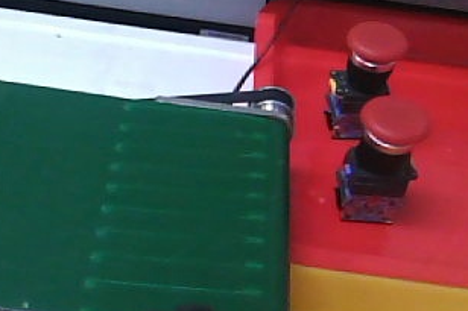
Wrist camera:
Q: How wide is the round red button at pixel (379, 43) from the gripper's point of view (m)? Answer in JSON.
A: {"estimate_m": 0.036}
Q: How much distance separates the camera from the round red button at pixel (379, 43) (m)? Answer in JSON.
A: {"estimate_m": 0.466}
